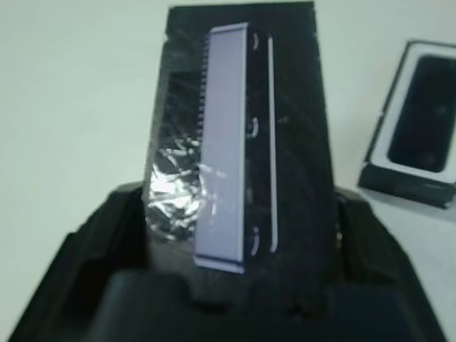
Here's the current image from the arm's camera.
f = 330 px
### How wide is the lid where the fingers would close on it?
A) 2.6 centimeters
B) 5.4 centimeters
B) 5.4 centimeters

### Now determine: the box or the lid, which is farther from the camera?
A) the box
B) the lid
A) the box

